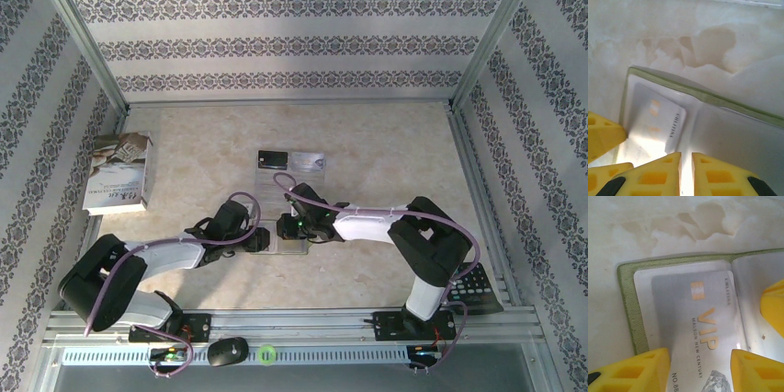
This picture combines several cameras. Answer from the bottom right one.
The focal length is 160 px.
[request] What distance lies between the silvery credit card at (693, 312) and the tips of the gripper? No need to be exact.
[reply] 3 centimetres.
